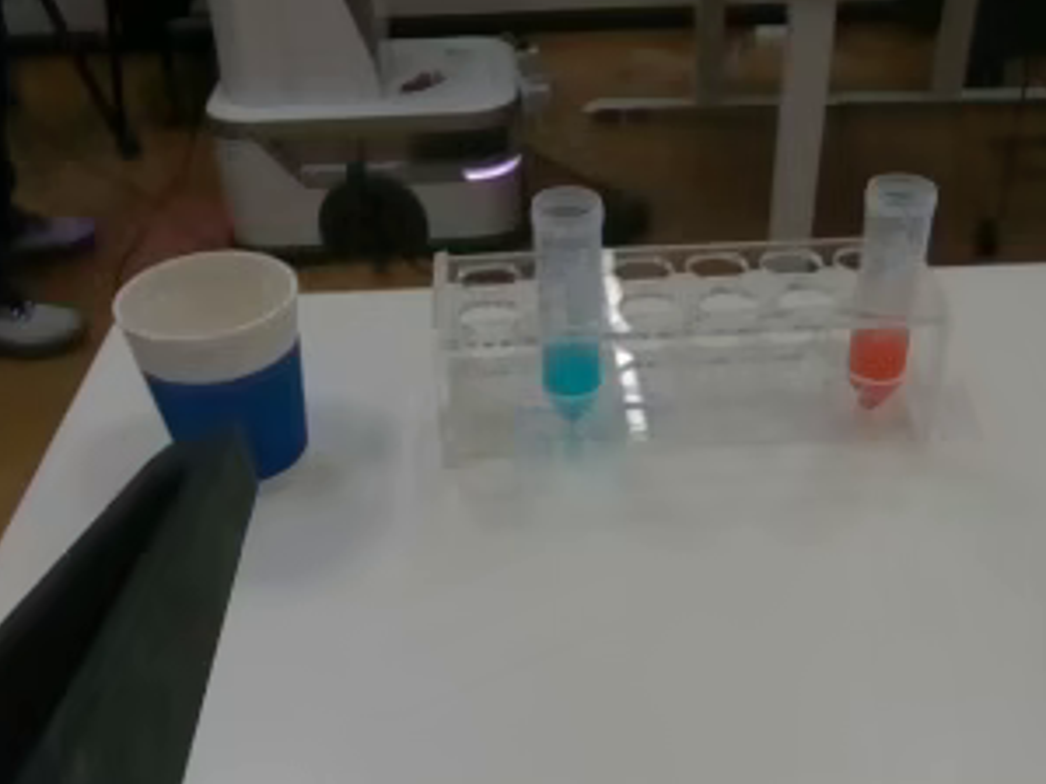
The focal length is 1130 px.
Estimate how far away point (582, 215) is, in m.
0.483
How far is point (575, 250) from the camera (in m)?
0.483
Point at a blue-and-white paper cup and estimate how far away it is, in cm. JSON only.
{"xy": [201, 306], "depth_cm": 50.6}
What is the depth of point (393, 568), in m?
0.484
